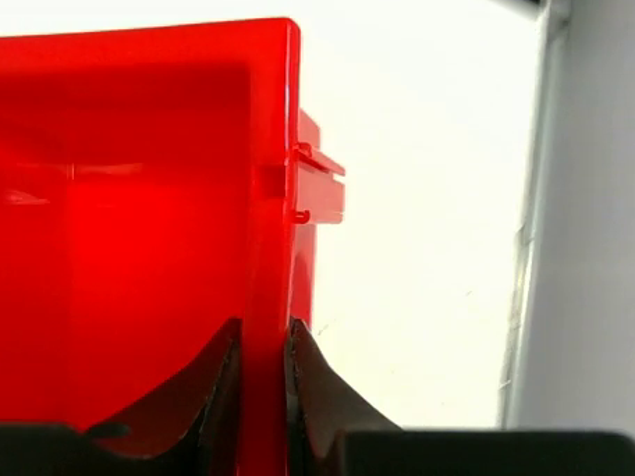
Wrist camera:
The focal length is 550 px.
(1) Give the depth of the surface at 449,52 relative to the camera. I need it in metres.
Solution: roughly 0.366 m
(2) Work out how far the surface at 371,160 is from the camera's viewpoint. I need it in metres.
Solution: roughly 0.335 m
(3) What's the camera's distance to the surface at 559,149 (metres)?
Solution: roughly 0.422 m
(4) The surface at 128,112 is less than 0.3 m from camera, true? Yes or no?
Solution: yes
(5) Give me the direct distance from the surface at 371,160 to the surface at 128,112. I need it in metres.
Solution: roughly 0.199 m
